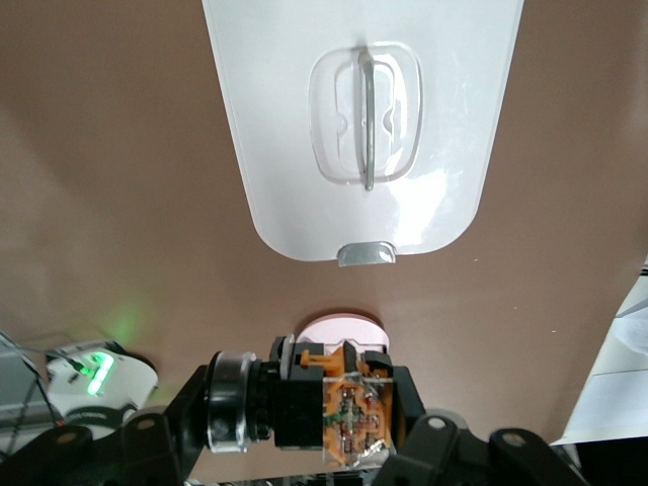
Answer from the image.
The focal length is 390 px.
What's the z-distance of the point at (x=605, y=208) from the camera? Report lengths in cm. Leave out the unit. 59.6
What's the depth of the point at (x=148, y=182) in this frame? Report lengths in cm. Leave out the unit. 54.6
The point at (x=503, y=233) — depth? Report lengths in cm. Leave out the unit. 62.3
Of the point at (x=368, y=385) and the point at (x=116, y=109), which lies nearer to the camera? point at (x=368, y=385)
Which of these two is further from the camera: the point at (x=145, y=257), the point at (x=384, y=417)? point at (x=145, y=257)
